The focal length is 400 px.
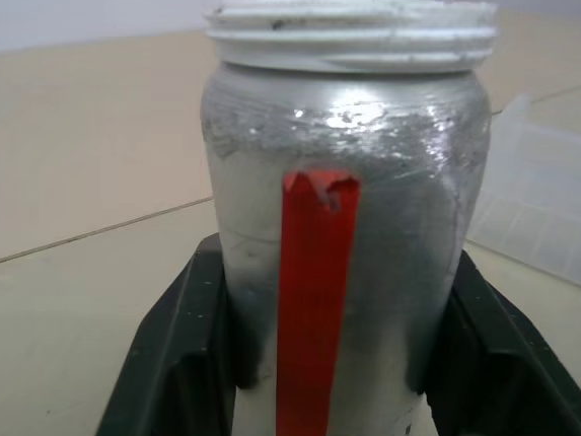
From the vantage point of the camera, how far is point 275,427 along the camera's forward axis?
0.072m

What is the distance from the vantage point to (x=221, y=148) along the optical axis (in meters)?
0.060

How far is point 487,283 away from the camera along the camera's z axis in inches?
2.80

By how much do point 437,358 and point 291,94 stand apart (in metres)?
0.051

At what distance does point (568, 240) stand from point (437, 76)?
0.172m

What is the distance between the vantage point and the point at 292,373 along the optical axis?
6.4cm

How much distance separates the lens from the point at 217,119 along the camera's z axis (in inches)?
2.36

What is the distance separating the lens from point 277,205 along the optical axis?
0.058 meters

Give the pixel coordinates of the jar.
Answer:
[348,215]

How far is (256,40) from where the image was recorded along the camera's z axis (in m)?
0.054

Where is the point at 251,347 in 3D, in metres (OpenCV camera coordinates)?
(-0.007, 0.022, 0.068)

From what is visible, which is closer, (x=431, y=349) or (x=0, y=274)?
(x=431, y=349)

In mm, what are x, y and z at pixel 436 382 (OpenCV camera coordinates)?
(26, 29, 71)

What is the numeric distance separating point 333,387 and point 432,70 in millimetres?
51

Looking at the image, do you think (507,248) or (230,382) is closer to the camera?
(230,382)

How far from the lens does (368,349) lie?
62 millimetres
